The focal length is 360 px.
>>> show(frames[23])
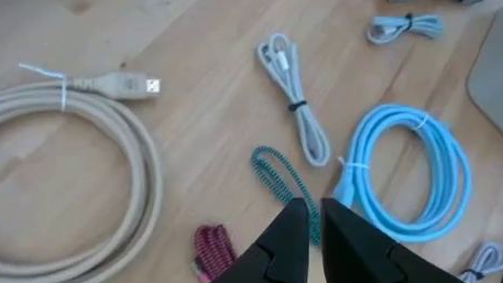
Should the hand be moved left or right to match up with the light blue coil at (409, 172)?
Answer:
right
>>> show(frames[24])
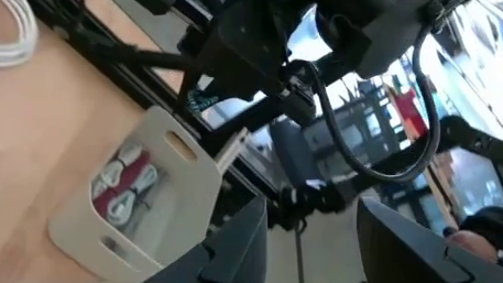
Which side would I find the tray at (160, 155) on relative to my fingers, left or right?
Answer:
left
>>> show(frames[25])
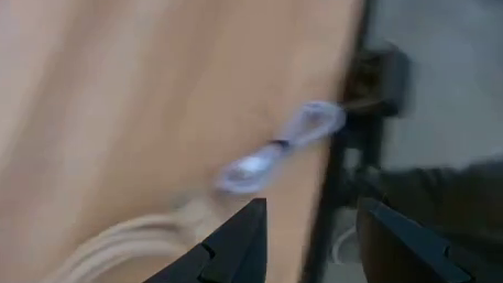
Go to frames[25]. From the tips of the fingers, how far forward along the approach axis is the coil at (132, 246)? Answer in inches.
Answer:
approx. 2.8 inches
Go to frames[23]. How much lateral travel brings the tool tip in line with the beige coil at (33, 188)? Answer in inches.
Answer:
6.6 inches to the left
